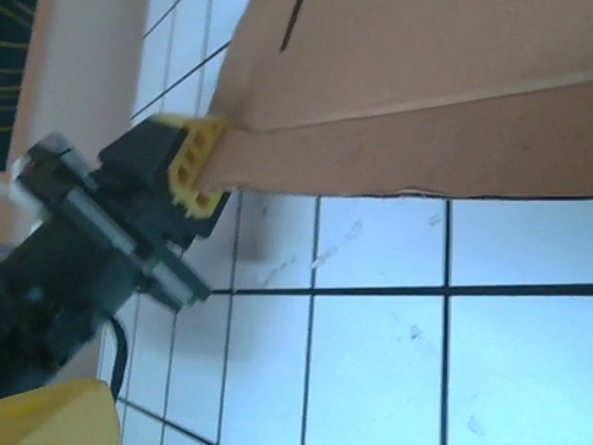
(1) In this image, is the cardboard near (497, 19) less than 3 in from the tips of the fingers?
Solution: no
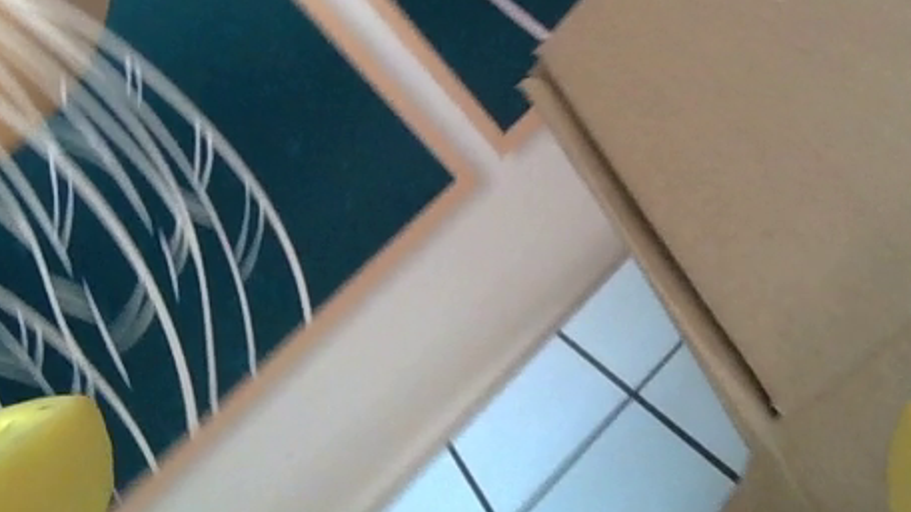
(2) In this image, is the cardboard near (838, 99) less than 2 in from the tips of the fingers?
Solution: no
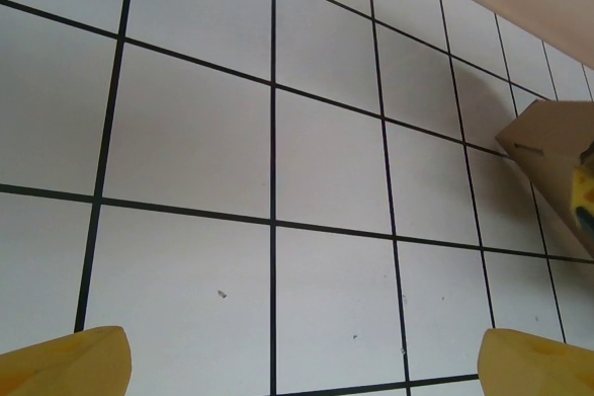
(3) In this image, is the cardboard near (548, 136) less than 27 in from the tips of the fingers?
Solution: yes
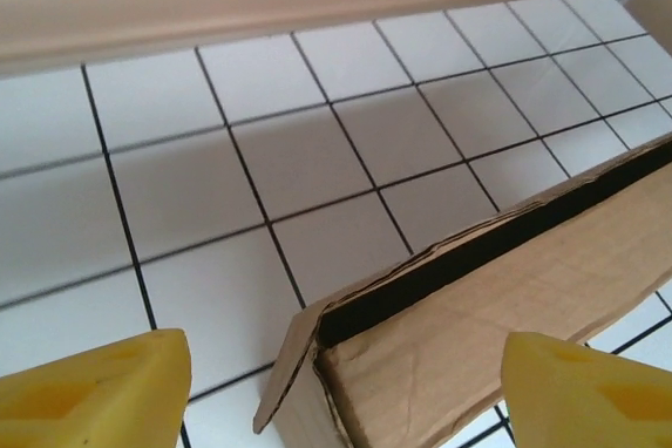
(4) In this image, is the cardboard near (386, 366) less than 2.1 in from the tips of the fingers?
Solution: no
